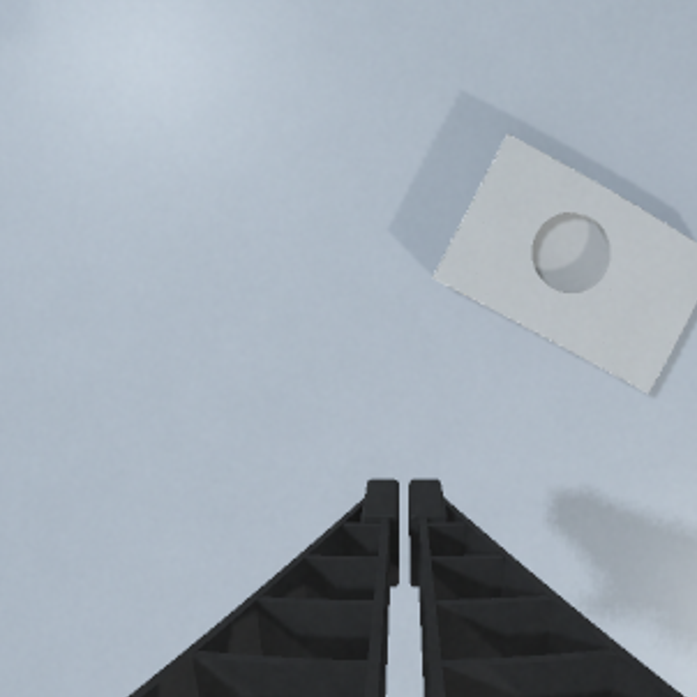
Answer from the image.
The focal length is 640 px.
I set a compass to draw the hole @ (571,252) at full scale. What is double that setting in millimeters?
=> 33
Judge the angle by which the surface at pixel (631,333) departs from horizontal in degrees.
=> 0
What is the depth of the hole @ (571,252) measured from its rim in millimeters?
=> 7
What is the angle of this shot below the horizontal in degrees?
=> 78
